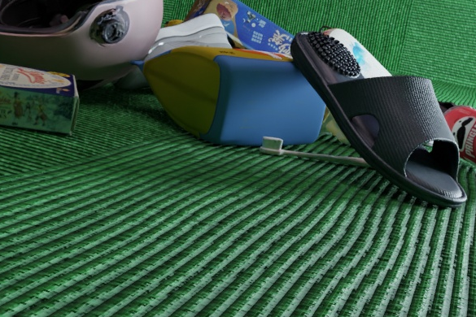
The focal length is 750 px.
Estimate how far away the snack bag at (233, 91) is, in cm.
90.8
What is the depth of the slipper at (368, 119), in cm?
77.4
